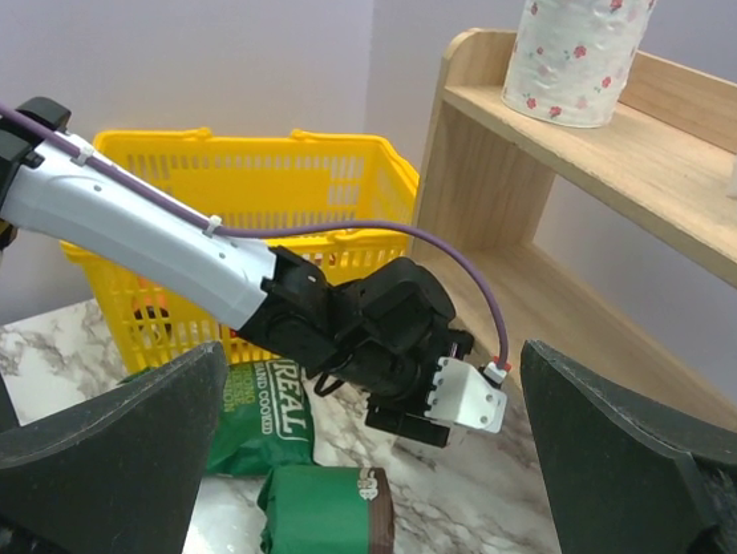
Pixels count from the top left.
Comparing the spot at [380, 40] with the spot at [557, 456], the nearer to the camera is the spot at [557, 456].
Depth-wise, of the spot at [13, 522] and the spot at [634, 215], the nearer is the spot at [13, 522].
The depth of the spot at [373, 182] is 91.1 centimeters.
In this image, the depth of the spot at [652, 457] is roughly 7.2 centimeters.
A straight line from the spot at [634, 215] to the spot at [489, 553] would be 41.8 centimeters long.
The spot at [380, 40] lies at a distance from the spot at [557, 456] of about 97.7 centimeters.
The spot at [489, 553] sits 57.0 centimeters from the camera.
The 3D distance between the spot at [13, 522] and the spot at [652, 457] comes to 8.7 centimeters.
